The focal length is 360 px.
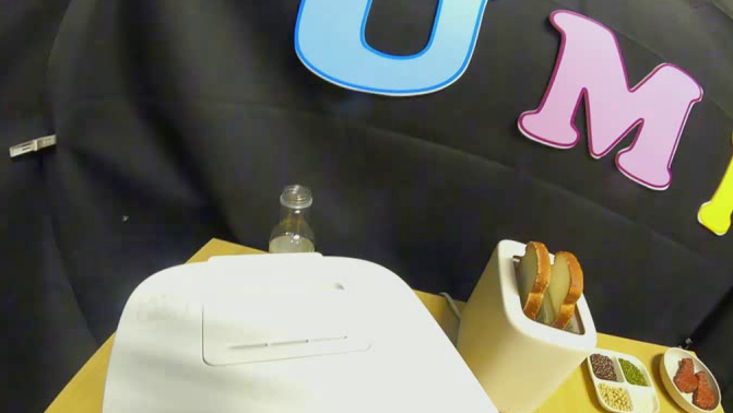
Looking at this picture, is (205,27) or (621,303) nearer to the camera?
(205,27)

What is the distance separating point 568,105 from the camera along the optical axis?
19.21 inches

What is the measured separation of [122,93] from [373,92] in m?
0.453

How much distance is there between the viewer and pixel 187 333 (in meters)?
0.194

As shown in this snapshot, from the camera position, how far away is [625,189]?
1.705 ft

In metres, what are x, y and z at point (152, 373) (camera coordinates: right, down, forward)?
(-0.129, 0.105, 0.156)

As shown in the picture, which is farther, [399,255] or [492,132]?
[399,255]

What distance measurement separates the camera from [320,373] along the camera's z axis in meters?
0.182

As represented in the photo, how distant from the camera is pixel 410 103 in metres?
0.527

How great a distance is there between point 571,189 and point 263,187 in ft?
1.745

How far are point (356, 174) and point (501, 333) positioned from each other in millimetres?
363

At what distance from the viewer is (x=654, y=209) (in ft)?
1.699

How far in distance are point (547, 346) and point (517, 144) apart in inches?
14.58

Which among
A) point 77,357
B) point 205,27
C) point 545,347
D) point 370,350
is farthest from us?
point 77,357

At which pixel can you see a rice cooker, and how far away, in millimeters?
(269, 365), 182 millimeters

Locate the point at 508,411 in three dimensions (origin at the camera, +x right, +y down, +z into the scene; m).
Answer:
(0.182, 0.277, 0.335)

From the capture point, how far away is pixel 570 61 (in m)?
0.456

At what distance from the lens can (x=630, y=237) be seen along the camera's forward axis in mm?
547
